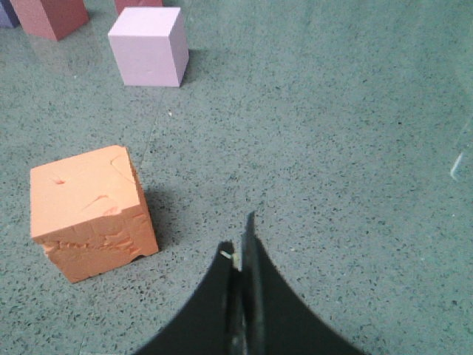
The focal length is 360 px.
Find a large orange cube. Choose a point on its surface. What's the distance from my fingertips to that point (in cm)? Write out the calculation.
Where the fingertips would meet: at (243, 268), depth ≈ 11.7 cm
Large orange cube: at (91, 220), depth ≈ 21.8 cm
Ahead = object depth - fingertip depth = 21.8 - 11.7 = 10.1 cm
Right of the fingertips ≈ -8.8 cm
Down from the fingertips ≈ -0.2 cm
Distance = √(ahead² + right² + down²) = √(10.1² + (-8.8)² + (-0.2)²) = 13.4 cm
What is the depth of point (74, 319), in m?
0.237
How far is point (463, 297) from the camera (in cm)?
23.6
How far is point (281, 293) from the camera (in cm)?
8.2
